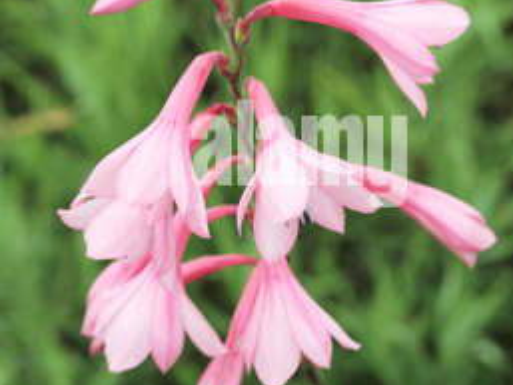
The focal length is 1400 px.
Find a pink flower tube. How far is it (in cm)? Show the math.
Location: (386, 28)
Endpoints: (254, 8), (458, 36)
Apparent size = sqrt((458 - 254)**2 + (36 - 8)**2) = 206 px
Actual size ~ 5.0 cm
Depth = focal length * actual size / apparent size = 1400 * 5.0 / 206 = 34.0 cm
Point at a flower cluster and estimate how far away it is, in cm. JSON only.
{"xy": [276, 190], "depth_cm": 32.4}
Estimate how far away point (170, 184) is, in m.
0.329
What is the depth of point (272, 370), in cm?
34.9
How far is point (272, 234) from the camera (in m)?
0.331
